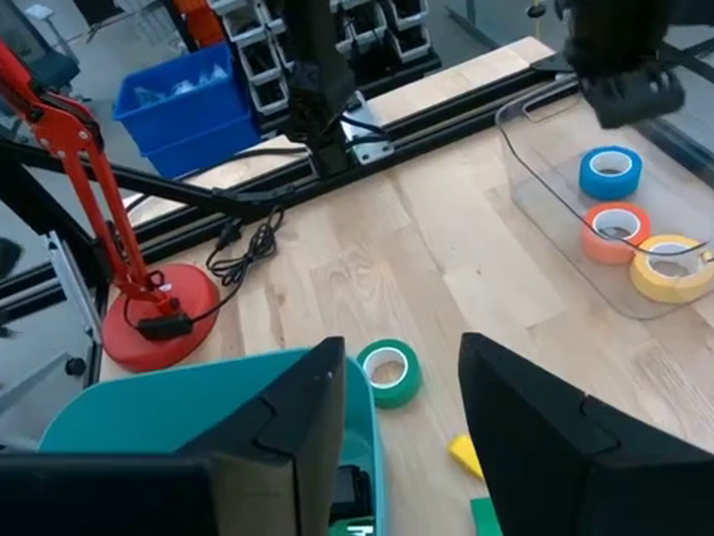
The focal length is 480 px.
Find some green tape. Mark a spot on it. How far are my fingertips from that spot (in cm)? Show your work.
Where the fingertips would meet: at (401, 353), depth ≈ 10.9 cm
Green tape: at (387, 350), depth ≈ 46.4 cm
Ahead = object depth − fingertip depth = 46.4 − 10.9 = 35.5 cm
Right of the fingertips ≈ 2.1 cm
Down from the fingertips ≈ 5.8 cm
Total distance = √(ahead² + right² + down²) = √(35.5² + 2.1² + 5.8²) = 36.0 cm
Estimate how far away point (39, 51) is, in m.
2.94
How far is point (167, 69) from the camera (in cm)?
233.5
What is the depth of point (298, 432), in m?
0.06
